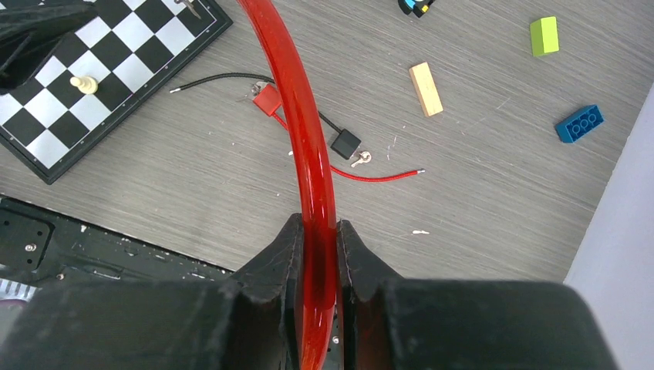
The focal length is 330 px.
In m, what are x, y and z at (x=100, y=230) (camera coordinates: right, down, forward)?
(-0.313, 0.061, 0.453)

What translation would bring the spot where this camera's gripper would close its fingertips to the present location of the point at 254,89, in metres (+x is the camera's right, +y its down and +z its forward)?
(-0.100, -0.150, 0.310)

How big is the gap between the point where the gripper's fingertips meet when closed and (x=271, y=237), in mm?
354

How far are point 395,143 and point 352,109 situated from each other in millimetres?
83

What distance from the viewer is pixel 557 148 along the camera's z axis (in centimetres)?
54.1

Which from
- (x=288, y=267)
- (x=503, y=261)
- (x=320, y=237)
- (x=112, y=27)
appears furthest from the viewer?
(x=503, y=261)

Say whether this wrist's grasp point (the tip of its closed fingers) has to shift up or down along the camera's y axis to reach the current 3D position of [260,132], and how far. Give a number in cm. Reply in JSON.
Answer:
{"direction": "up", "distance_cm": 9.3}

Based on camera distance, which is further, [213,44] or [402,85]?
[402,85]

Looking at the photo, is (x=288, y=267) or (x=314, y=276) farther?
(x=314, y=276)

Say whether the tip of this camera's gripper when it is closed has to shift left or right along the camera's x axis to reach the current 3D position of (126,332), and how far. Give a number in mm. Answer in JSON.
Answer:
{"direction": "left", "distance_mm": 16}

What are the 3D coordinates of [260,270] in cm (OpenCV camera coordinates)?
(-1.8, 2.2, 8.6)

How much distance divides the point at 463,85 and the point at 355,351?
523mm

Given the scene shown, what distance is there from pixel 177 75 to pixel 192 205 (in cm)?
17.7

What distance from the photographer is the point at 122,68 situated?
41.8 centimetres

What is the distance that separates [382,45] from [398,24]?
3.8 centimetres

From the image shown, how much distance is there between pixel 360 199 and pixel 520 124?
28.5cm

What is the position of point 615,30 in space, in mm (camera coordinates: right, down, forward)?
(463, -251, 533)

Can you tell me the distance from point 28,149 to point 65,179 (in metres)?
0.052

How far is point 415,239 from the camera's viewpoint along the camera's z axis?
0.522 metres

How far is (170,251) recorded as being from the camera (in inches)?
18.61

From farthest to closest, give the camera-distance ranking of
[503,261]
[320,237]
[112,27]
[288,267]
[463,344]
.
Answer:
1. [503,261]
2. [112,27]
3. [320,237]
4. [288,267]
5. [463,344]

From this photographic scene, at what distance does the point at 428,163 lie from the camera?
511 mm

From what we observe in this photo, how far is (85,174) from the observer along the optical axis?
44.3 cm

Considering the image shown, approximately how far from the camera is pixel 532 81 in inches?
20.54

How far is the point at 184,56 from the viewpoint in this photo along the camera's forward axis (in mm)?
427

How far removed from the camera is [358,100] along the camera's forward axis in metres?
0.485

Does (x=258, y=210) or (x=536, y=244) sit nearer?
(x=258, y=210)
